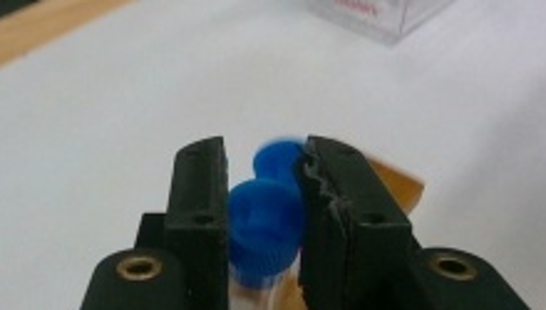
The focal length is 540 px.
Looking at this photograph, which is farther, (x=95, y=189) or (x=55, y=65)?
(x=55, y=65)

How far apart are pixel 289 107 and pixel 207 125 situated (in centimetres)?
5.3

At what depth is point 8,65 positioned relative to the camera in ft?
1.191

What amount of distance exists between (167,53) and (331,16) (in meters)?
0.130

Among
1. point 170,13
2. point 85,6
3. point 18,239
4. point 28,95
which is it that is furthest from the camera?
point 85,6

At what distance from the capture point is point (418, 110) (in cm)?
34.3

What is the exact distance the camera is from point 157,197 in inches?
10.97

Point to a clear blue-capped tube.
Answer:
(259, 241)

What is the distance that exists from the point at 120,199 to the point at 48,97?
10.8 centimetres

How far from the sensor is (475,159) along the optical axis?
0.311 m

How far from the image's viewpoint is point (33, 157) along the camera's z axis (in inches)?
11.66

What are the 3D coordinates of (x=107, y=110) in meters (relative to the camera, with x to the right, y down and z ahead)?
(-0.104, -0.028, 0.331)

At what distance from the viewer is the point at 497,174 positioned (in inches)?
11.97

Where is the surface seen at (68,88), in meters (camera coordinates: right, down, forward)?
(-0.136, -0.045, 0.346)

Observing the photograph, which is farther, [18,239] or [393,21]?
[393,21]

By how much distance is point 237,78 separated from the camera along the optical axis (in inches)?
14.23

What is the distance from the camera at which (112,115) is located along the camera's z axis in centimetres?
32.7

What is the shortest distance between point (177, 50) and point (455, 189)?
20.8 centimetres
